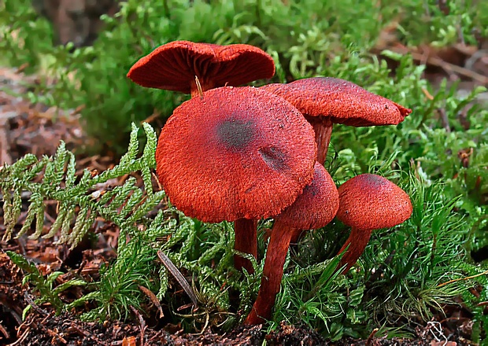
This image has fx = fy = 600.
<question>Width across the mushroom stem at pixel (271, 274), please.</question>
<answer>~5 mm.</answer>
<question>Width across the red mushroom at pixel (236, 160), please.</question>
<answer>~38 mm.</answer>
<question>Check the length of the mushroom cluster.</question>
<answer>~72 mm.</answer>
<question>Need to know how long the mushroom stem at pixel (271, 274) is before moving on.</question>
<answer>~28 mm.</answer>
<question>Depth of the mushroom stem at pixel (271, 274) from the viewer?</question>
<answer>~162 mm.</answer>
